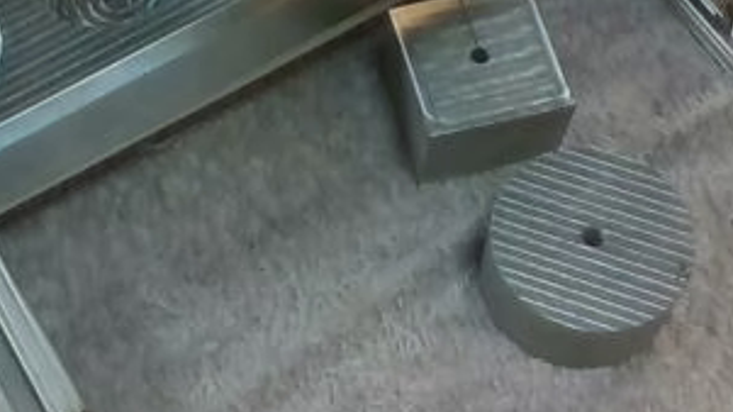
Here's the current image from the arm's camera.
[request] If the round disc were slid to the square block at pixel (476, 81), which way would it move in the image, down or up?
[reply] up
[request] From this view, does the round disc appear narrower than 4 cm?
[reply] no
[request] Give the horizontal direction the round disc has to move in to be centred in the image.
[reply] left
